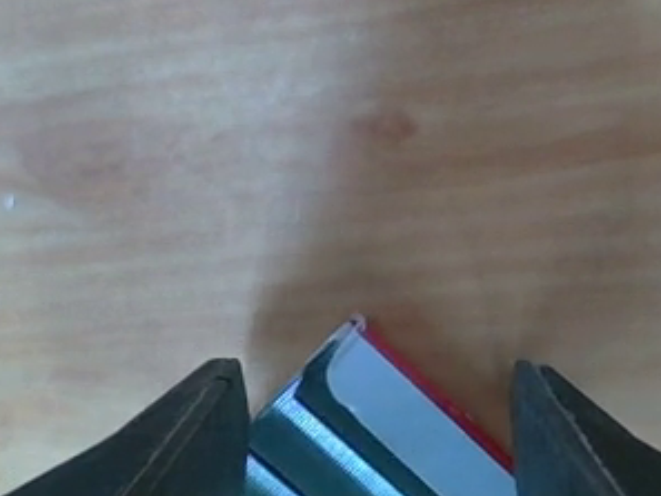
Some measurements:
range to the open staple box at [375, 468] (centimetres):
15.4
range to pixel [377, 314] (centimetres):
15.1
range to pixel [214, 203] (centimetres):
15.1
range to pixel [30, 457] (centimetres):
17.7
